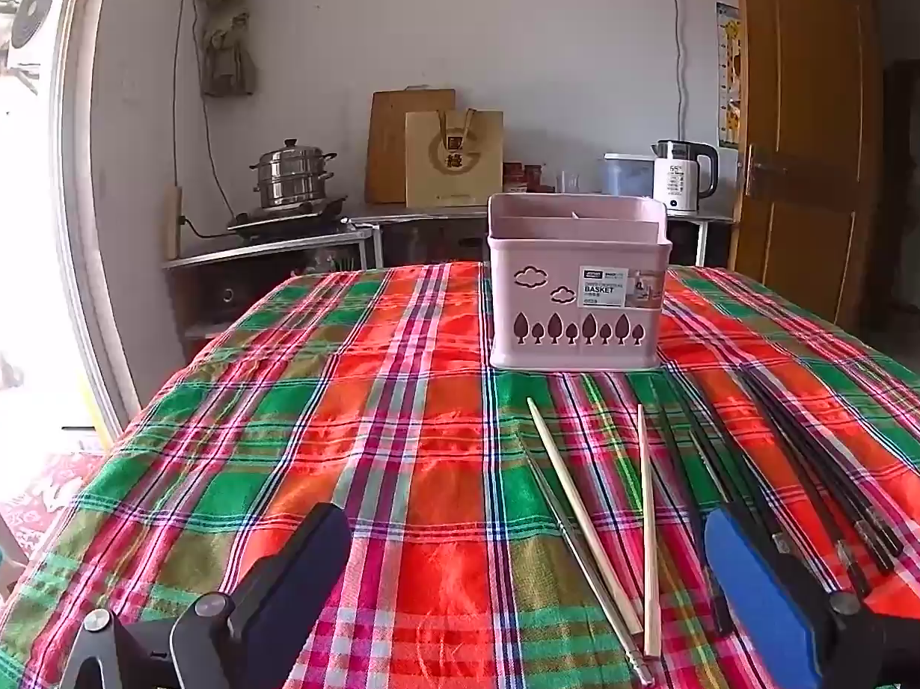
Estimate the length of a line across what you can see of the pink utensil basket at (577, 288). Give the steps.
Real size ≈ 13.8 cm
Edge pixels: (491, 281), (663, 283)
Apparent size = sqrt((663 - 491)^2 + (283 - 281)^2) = 172 px
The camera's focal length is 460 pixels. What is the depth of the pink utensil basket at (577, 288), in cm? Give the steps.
Distance from the camera = focal length * real size / apparent size = 460 * 13.8 / 172 = 36.9 cm
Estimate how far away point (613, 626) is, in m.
0.169
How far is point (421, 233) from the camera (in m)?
1.528
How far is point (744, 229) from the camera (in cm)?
135.6
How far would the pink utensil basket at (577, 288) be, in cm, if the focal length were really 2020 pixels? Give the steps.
Distance from the camera = focal length * real size / apparent size = 2020 * 13.8 / 172 = 162.1 cm
